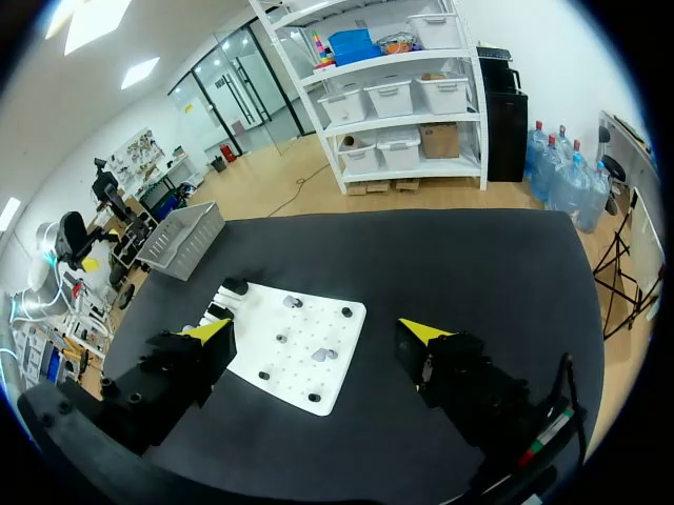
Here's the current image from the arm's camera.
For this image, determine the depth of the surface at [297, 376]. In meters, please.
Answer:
That's 0.250m.
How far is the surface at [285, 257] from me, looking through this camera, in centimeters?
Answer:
Somewhere near 42.1cm.
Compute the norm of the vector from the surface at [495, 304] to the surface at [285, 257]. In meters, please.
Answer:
About 0.360m, straight-line.
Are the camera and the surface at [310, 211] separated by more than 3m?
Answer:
Nope
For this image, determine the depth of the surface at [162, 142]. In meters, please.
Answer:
It's roughly 3.234m from the lens.
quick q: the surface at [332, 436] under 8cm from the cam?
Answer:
Nope
